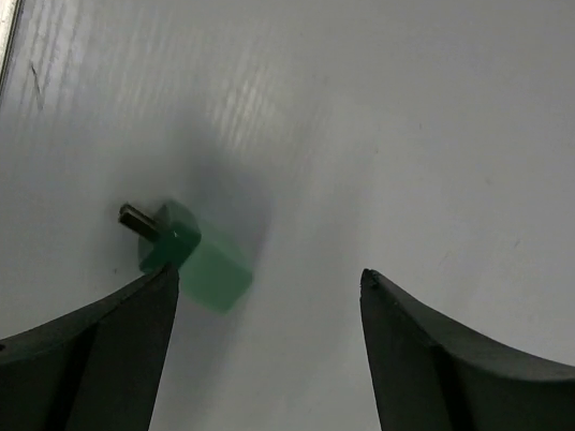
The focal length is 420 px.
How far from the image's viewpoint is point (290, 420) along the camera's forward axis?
259 mm

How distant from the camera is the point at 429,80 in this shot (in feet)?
0.73

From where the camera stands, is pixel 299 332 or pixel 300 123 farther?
pixel 299 332

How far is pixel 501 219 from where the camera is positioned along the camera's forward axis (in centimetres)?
26.6

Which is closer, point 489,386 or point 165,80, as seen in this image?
point 489,386

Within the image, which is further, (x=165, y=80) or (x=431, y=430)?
(x=165, y=80)

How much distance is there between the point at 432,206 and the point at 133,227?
0.17 metres

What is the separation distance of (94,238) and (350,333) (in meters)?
0.15

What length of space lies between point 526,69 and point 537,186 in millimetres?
74

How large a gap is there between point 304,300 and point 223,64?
0.13 meters

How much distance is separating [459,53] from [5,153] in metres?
0.22

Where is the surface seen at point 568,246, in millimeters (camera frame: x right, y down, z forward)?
(196, 21, 292)

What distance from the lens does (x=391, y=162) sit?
9.06 inches

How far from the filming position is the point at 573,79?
25.3cm

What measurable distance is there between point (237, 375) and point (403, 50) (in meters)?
0.20

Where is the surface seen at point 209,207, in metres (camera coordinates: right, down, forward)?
(-0.038, -0.004, 0.206)

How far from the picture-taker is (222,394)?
0.24m

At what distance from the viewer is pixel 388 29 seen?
20.9 cm

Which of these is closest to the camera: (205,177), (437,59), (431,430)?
(431,430)

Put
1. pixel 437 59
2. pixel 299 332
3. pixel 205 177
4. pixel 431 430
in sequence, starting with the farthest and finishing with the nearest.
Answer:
pixel 299 332 → pixel 437 59 → pixel 205 177 → pixel 431 430

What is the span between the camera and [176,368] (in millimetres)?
225

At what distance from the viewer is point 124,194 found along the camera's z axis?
0.630ft

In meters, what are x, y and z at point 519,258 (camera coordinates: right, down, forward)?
(0.156, 0.029, 0.281)
